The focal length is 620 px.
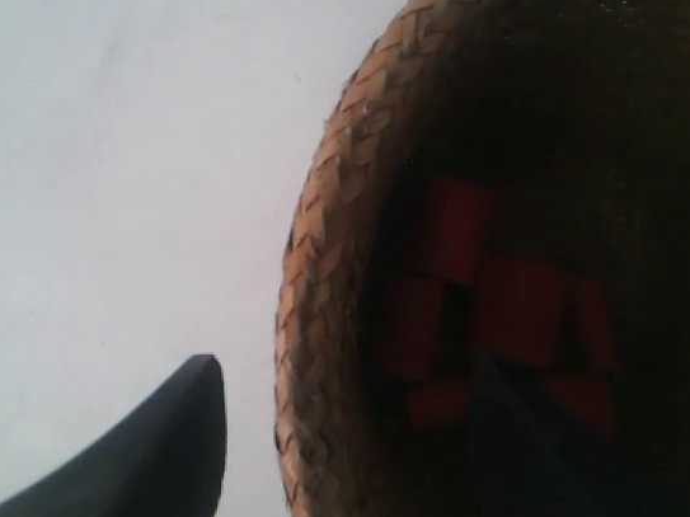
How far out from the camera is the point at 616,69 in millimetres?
272

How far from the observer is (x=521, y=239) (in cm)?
38.8

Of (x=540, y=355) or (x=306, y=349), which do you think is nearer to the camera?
(x=306, y=349)

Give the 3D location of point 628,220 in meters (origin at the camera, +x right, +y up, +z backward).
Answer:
(0.173, 0.024, -0.386)

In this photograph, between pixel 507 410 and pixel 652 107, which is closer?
pixel 507 410

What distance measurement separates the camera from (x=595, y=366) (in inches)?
14.66

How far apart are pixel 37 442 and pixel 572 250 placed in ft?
1.083

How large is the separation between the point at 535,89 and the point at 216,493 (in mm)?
249

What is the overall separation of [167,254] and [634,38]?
26.3 centimetres

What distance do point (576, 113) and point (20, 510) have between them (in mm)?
319

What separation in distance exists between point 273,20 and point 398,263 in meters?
0.172

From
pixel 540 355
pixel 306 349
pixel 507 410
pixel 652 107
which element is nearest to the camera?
pixel 507 410

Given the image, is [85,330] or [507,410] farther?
[85,330]

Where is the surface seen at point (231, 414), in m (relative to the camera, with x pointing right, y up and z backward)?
(-0.065, -0.090, -0.366)

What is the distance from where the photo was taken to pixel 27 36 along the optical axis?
364 millimetres

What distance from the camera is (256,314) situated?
37.1 centimetres

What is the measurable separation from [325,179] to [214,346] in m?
0.244

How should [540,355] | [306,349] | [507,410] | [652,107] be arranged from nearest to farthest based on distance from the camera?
[507,410] < [306,349] < [652,107] < [540,355]

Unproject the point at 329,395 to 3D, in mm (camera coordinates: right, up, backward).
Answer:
(-4, -32, -147)

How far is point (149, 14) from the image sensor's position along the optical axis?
375 millimetres

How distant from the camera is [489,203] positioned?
351 mm

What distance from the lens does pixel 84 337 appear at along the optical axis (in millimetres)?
357

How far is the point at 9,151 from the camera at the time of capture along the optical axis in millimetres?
358
